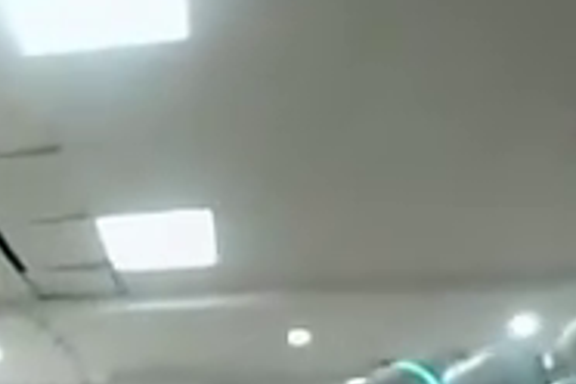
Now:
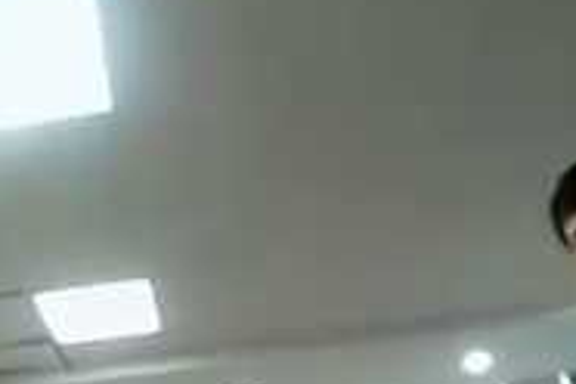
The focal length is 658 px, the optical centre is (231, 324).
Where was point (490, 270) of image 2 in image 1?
[541, 232]
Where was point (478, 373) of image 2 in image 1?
[523, 336]
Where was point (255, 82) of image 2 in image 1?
[325, 21]
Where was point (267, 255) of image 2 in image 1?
[326, 195]
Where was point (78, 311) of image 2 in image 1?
[139, 238]
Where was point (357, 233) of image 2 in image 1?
[414, 181]
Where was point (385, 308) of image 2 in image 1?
[436, 260]
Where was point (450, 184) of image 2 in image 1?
[507, 139]
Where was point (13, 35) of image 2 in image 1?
out of view
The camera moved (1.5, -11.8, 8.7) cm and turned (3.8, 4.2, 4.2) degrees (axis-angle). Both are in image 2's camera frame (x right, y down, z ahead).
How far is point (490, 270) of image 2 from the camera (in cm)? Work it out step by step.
Match in image 1: (541, 232)
Lens distortion: too large to triangulate
Depth by eye ≈ 372.4 cm
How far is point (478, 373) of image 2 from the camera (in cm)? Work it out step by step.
Match in image 1: (523, 336)
Lens distortion: too large to triangulate
Depth by eye ≈ 505.9 cm
